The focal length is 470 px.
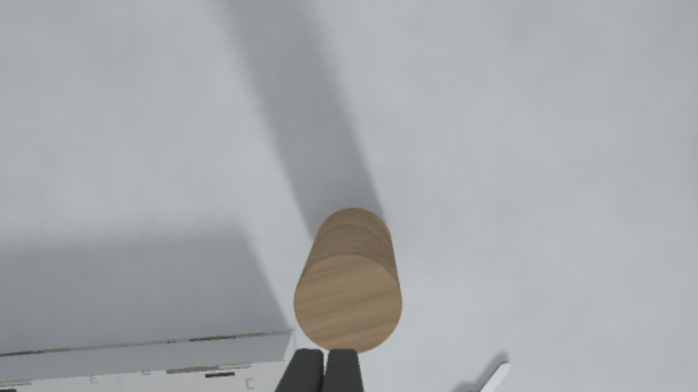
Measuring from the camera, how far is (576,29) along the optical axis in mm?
213

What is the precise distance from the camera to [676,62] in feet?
0.703

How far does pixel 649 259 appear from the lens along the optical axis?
23.3 centimetres

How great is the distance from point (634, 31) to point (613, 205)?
0.083m

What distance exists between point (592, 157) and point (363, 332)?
0.473ft

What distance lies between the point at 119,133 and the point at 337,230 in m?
0.121

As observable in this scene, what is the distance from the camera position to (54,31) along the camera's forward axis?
0.223m

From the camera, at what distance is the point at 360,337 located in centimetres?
16.9

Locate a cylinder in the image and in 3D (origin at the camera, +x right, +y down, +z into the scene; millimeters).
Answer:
(350,284), at (1, 31, 165)

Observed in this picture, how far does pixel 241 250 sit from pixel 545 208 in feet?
0.507

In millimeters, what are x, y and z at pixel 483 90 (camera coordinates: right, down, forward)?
(64, -50, 220)

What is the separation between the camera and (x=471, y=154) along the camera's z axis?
0.742ft

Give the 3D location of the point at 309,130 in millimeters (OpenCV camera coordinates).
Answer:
(-19, -32, 227)

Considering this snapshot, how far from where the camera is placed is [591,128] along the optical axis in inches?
8.72

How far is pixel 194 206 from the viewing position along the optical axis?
0.778ft
